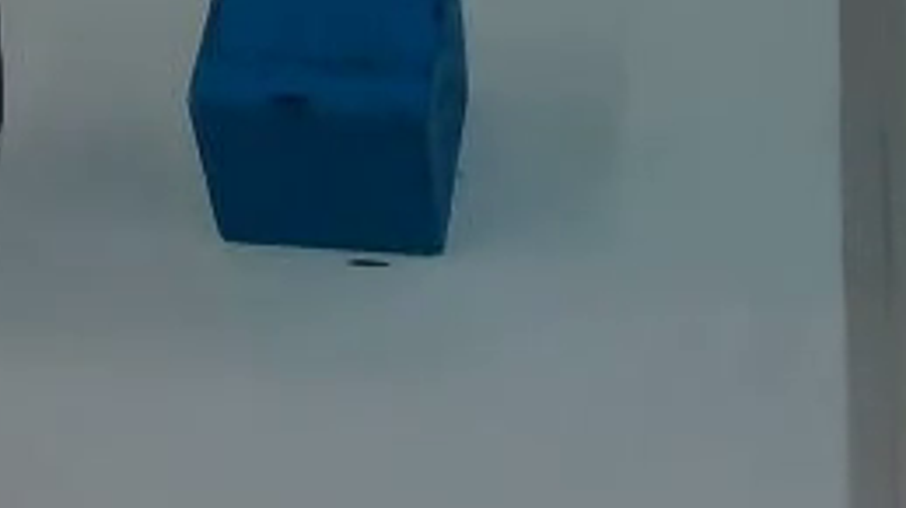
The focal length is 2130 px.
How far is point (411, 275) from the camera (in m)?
0.46
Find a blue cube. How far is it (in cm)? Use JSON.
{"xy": [330, 64], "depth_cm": 42.9}
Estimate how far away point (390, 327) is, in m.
0.45
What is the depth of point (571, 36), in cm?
50.1
